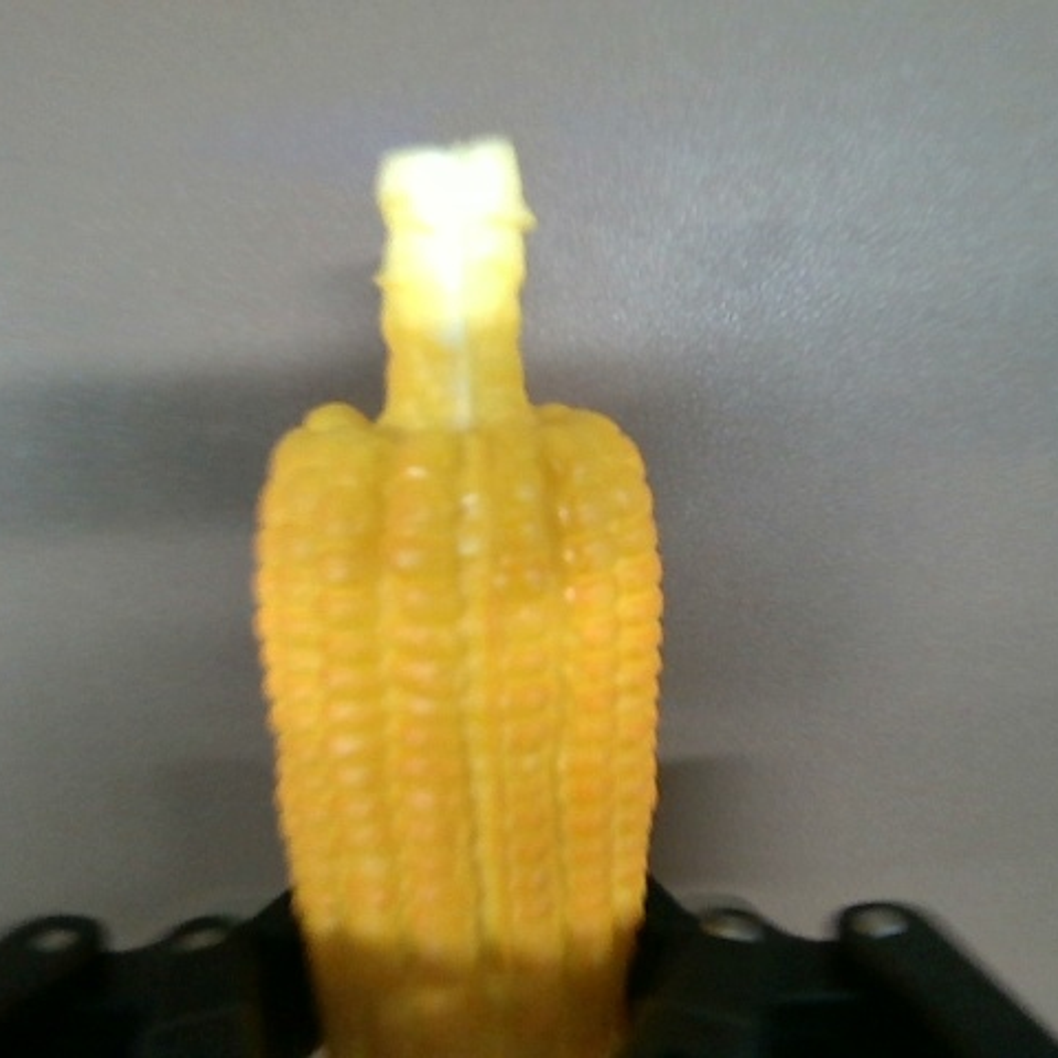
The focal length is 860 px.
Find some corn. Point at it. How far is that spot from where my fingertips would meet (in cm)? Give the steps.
Where the fingertips would meet: at (489, 843), depth ≈ 16.4 cm
Corn: at (459, 600), depth ≈ 9.9 cm
Forward = object depth − fingertip depth = 9.9 − 16.4 = -6.5 cm
Right of the fingertips ≈ 0.1 cm
Down from the fingertips ≈ -5.2 cm
Total distance = √(forward² + right² + down²) = √((-6.5)² + 0.1² + (-5.2)²) = 8.3 cm
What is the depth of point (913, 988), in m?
0.098
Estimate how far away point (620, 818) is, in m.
0.110
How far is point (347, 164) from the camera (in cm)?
14.5
